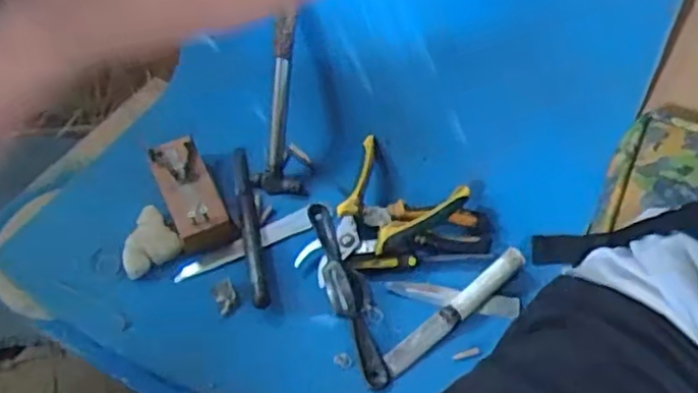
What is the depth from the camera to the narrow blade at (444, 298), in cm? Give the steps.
Edges: (385, 288), (520, 309)
Actual size across the line of sight ≈ 14.0 cm
Size in the image = √((520 - 385)² + (309 - 288)²) = 137 px
Focal length ≈ 660 px
Depth = focal length × actual size / size in the image = 660 × 14.0 / 137 = 67.4 cm
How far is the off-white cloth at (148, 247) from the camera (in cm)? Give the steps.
Edges: (123, 268), (178, 236)
Actual size across the line of sight ≈ 6.7 cm
Size in the image = √((178 - 123)² + (268 - 236)²) = 64 px
Depth = focal length × actual size / size in the image = 660 × 6.7 / 64 = 69.1 cm
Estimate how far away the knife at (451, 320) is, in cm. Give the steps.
Edges: (388, 370), (522, 254)
Actual size across the line of sight ≈ 17.7 cm
Size in the image = √((522 - 388)² + (370 - 254)²) = 177 px
Depth = focal length × actual size / size in the image = 660 × 17.7 / 177 = 66.0 cm
